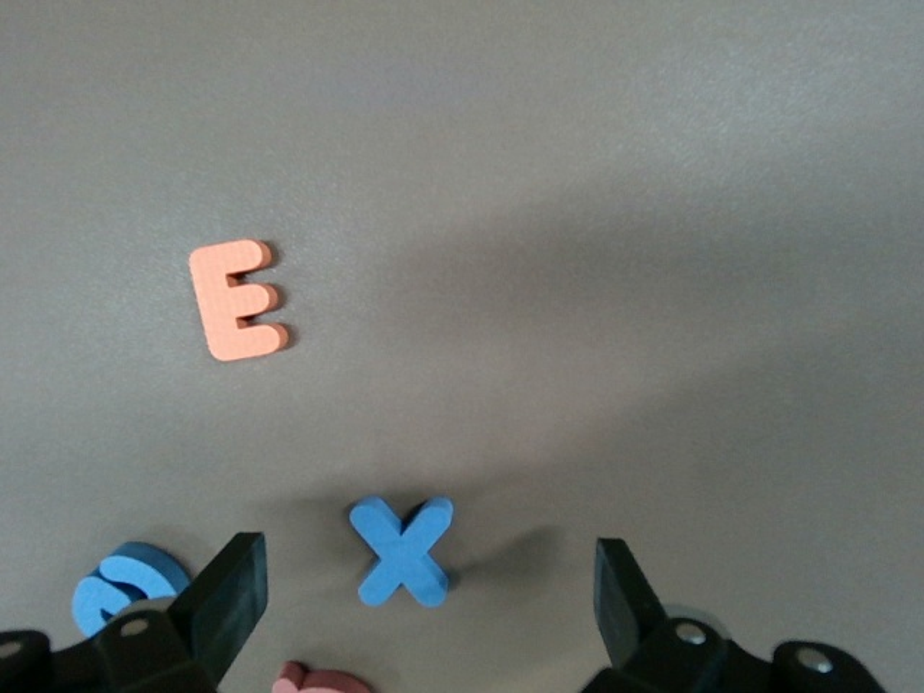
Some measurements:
Question: What horizontal-and-vertical displacement aligns the gripper with the orange letter near (x=233, y=340)? I need it in centimeters. Write numbers in words.
Answer: five centimetres left and seven centimetres up

Question: Depth estimate for the orange letter near (x=233, y=340), please. I need it in centimeters. Write numbers in words.
Answer: fifteen centimetres

